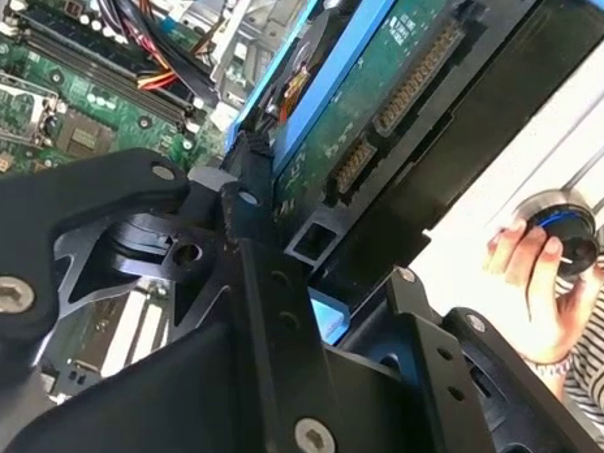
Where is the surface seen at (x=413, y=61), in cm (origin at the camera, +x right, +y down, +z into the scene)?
(2.3, -3.4, 10.8)

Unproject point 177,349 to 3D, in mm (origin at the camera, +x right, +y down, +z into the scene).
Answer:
(-18, 18, 74)

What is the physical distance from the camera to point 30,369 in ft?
0.213

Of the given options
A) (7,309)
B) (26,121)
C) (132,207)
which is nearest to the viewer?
(7,309)

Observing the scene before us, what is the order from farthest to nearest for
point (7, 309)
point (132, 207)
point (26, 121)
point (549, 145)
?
point (549, 145), point (26, 121), point (132, 207), point (7, 309)

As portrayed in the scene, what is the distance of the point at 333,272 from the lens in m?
0.130

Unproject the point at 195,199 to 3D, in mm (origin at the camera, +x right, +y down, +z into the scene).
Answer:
(-24, -6, 115)

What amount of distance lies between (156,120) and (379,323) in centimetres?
34.2

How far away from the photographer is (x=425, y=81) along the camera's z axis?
109mm

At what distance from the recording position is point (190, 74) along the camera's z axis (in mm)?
320

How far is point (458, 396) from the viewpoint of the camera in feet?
0.284

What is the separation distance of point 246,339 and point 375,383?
2.6 centimetres

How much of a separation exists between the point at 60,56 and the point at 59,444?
0.375m

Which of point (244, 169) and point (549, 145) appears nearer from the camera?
point (244, 169)

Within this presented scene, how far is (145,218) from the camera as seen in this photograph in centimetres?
10.0

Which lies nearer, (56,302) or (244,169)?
(56,302)

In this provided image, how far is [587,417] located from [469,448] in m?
0.806

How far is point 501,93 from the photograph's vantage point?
0.108m

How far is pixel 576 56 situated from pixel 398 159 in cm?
3.9

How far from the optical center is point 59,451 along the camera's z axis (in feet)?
0.173

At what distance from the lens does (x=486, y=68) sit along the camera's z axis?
106 mm

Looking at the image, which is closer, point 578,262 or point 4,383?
point 4,383
